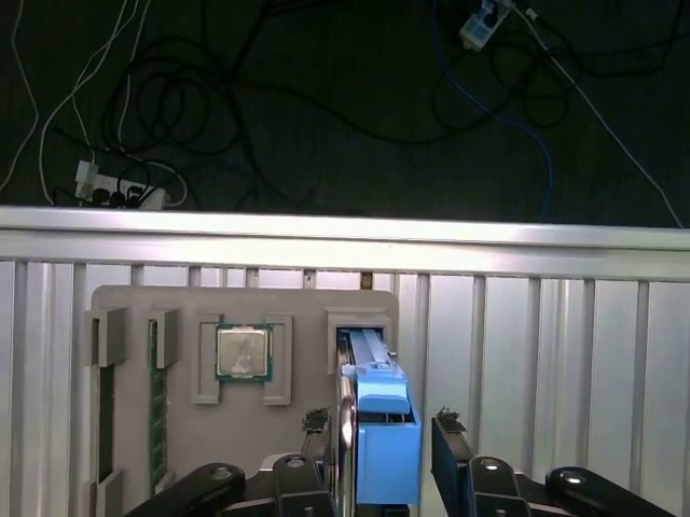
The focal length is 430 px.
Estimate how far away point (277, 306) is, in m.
0.29
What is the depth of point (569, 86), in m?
1.13
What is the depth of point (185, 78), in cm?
110.7
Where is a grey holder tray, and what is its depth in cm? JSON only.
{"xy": [291, 431], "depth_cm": 29.0}
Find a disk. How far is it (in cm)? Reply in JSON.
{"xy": [377, 415], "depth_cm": 14.3}
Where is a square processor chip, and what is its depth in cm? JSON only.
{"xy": [243, 352], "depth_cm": 27.7}
